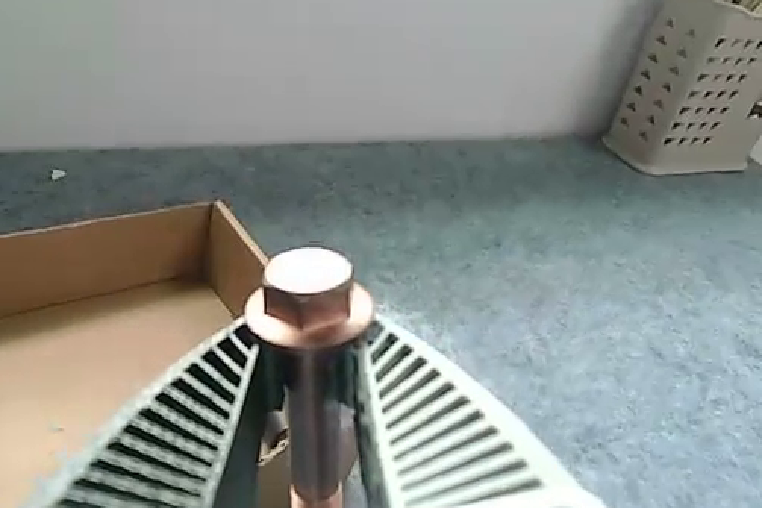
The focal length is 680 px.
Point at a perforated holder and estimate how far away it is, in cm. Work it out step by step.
Location: (718, 67)
Opposite edges: (675, 173), (743, 7)
Apparent span = √((743 − 675)² + (173 − 7)²) = 179 px
Actual span ≈ 15.5 cm
Distance from the camera = focal length × actual span / apparent span = 680 × 15.5 / 179 = 58.9 cm
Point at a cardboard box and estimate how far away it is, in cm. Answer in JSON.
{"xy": [41, 328], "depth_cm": 33.5}
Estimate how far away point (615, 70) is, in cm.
62.9
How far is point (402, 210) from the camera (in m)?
0.493
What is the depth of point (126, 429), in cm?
9.3
